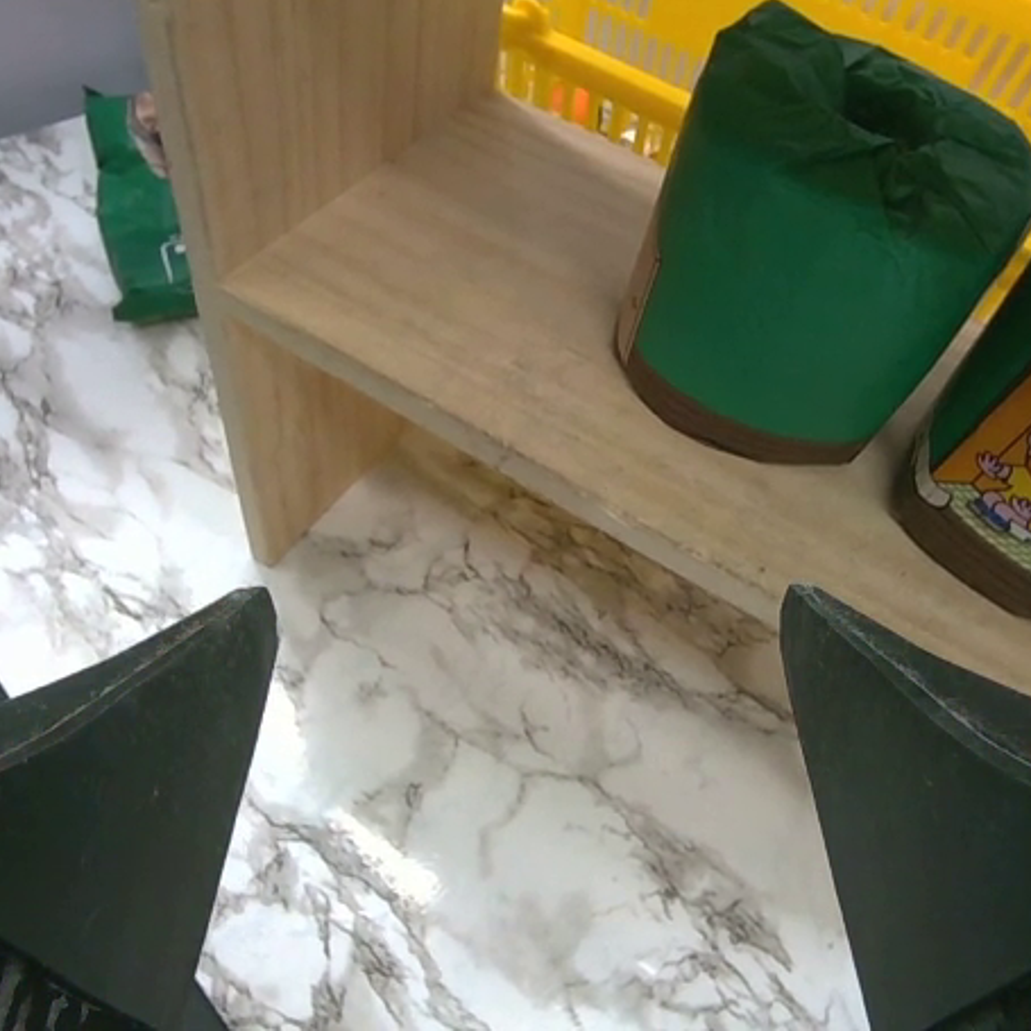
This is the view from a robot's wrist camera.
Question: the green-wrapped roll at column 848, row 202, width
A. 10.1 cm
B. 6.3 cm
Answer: A. 10.1 cm

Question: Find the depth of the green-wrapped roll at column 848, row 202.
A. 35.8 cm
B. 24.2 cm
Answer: B. 24.2 cm

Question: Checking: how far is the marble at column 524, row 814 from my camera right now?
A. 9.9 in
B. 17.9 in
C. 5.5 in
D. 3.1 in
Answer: B. 17.9 in

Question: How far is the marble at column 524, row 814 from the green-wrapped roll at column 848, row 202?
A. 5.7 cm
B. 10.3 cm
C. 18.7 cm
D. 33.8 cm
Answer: D. 33.8 cm

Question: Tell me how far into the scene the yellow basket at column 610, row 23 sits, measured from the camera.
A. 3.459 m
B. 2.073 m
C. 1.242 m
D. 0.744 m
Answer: D. 0.744 m

